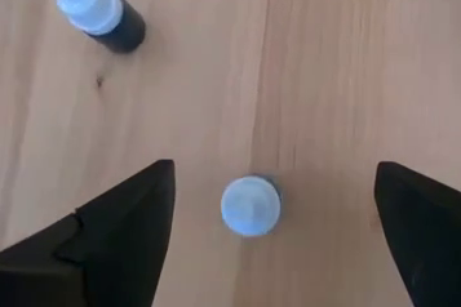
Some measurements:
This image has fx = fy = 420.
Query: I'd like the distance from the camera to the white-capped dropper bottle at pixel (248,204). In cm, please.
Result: 11.8 cm
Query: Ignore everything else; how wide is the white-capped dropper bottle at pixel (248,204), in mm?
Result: 18 mm
